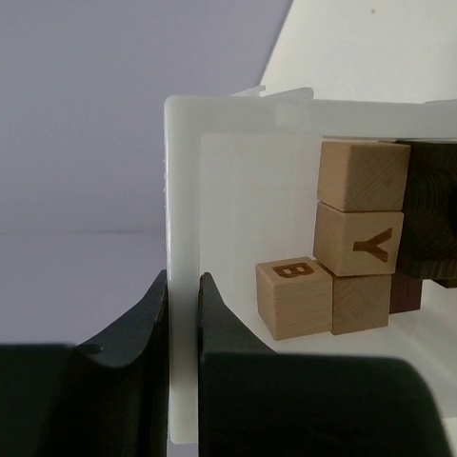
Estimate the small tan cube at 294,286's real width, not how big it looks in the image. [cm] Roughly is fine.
4
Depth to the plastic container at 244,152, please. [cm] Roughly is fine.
19
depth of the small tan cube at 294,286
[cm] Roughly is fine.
18
